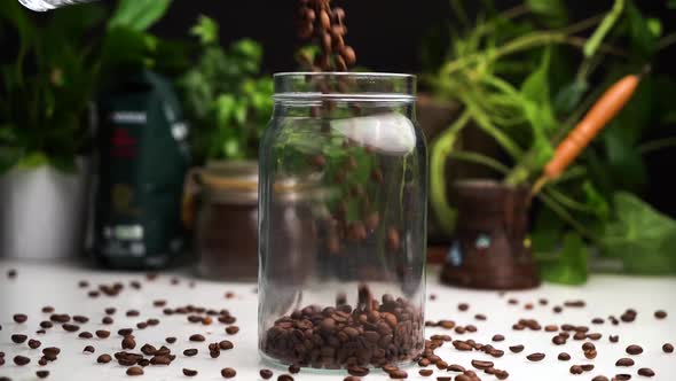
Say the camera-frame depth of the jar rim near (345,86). Around 82.7 cm.
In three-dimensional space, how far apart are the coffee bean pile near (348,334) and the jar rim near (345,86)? Around 14.3 cm.
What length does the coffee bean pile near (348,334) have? I'd put the coffee bean pile near (348,334) at 9.4 cm.
